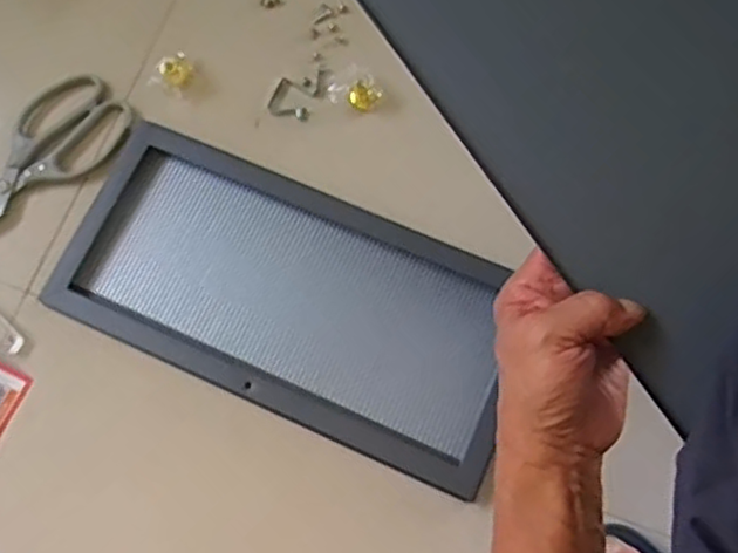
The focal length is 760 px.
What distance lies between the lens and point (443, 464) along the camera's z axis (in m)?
0.553

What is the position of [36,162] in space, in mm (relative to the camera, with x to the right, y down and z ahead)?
(-276, -95, 634)

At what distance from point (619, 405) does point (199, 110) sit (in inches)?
16.49

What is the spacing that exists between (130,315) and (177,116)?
17.4cm

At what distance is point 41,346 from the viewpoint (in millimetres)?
602

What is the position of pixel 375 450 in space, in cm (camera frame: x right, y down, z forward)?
(0.5, 12.8, 56.1)

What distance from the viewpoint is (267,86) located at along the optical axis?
655 mm

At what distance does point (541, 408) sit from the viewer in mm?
385

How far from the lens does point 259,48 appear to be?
0.668m

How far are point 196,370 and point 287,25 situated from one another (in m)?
0.313

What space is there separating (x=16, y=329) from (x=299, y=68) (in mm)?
316

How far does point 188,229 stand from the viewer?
0.616 meters

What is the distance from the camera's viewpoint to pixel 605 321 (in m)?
0.389

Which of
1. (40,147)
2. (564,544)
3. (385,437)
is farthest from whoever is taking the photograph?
(40,147)

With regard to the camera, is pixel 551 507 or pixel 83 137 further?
pixel 83 137

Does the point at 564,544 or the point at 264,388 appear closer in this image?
the point at 564,544

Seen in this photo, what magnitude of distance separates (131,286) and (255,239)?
0.104 metres

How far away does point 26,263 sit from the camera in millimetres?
617

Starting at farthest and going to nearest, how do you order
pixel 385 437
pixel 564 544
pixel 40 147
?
pixel 40 147, pixel 385 437, pixel 564 544

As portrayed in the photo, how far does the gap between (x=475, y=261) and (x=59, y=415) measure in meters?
0.341

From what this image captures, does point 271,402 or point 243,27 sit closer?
point 271,402

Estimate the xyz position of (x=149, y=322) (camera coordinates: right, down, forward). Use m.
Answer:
(-0.171, 0.036, 0.595)

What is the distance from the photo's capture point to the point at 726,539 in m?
0.271
